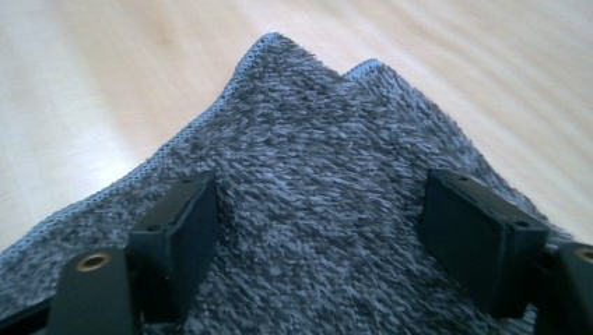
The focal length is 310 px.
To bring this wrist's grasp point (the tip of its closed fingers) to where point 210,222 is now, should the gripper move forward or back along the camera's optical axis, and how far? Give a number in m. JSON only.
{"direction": "back", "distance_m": 0.019}

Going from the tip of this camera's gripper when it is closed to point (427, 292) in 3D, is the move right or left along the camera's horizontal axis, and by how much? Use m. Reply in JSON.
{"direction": "right", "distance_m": 0.032}

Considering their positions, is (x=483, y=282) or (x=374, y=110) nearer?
(x=483, y=282)

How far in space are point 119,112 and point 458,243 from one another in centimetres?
15.8

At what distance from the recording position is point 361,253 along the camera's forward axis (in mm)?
102

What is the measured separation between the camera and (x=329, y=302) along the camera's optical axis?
0.305 feet

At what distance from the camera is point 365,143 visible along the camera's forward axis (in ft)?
0.441

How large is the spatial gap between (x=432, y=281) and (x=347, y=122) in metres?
0.077

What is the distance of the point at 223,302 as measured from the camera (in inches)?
3.64

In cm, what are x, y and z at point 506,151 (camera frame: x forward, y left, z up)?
(16.2, -11.3, 0.8)

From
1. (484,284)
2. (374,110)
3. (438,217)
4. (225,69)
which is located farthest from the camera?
(225,69)

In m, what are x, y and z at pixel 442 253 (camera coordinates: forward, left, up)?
(0.091, -0.044, -0.026)

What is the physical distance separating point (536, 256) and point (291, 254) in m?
0.065

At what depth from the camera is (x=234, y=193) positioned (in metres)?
0.115

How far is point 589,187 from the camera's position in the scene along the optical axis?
6.09 inches

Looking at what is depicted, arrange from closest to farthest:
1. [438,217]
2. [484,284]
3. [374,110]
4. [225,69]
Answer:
[484,284], [438,217], [374,110], [225,69]

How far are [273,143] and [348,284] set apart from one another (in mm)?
70

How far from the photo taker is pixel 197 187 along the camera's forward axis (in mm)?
90

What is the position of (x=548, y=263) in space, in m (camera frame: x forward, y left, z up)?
(0.067, -0.056, -0.021)

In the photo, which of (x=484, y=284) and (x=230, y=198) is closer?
(x=484, y=284)

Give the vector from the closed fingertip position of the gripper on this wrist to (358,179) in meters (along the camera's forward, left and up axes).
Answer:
(0.011, -0.017, 0.002)

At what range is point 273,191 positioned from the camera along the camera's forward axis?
116 mm

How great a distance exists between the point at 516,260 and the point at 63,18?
24.1 centimetres

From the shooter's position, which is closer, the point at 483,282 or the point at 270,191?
the point at 483,282

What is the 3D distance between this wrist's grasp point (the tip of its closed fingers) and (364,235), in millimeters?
24

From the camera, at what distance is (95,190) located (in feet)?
0.407
